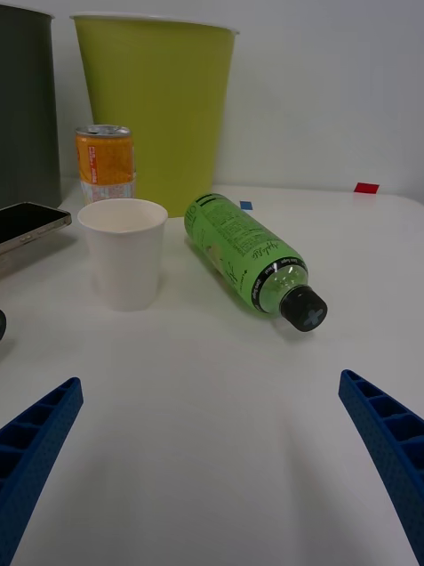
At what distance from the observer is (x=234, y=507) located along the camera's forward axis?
0.592 feet

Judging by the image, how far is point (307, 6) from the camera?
50.1 centimetres

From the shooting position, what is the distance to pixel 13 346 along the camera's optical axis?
266mm

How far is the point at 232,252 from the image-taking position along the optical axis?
1.035 feet

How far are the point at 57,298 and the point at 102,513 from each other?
0.652 feet

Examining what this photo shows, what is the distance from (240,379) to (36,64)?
412 millimetres

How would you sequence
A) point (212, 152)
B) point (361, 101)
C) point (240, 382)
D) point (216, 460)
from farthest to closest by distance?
point (361, 101) > point (212, 152) > point (240, 382) > point (216, 460)

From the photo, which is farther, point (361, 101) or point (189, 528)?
point (361, 101)

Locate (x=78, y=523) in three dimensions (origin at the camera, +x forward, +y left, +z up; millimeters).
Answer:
(169, 65, -118)

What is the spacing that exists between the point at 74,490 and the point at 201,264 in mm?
255

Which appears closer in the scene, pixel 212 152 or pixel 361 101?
pixel 212 152

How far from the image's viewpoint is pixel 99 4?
49.7 cm

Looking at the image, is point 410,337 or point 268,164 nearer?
point 410,337

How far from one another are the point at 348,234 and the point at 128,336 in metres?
0.354

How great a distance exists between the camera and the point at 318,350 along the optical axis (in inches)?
11.29

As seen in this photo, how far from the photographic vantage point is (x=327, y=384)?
256 mm

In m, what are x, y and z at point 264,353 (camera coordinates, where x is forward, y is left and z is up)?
(0.279, -0.042, -0.057)

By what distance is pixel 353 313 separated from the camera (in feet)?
1.091

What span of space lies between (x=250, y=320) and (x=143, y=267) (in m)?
0.105

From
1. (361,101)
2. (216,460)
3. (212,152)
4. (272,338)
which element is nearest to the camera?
(216,460)

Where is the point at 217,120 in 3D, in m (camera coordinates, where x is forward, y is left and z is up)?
(0.462, -0.007, 0.216)

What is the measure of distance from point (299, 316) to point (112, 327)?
15.3cm

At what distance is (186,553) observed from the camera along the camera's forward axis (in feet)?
0.531
